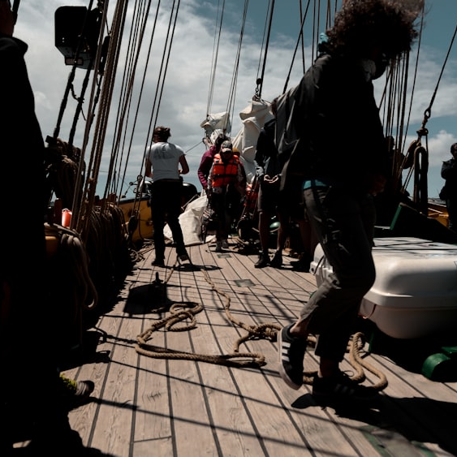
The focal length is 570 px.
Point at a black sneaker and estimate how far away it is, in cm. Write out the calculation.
Location: (342, 390)
Edges: (312, 385), (379, 394)
Size in the image = √((379 − 312)² + (394 − 385)²) = 68 px
Actual size ≈ 31.5 cm
Distance from the camera = focal length × actual size / size in the image = 570 × 31.5 / 68 = 264.0 cm
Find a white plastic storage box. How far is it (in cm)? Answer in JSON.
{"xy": [420, 284], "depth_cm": 291.4}
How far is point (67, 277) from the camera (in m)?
3.034
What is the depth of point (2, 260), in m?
2.030
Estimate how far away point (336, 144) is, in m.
2.494
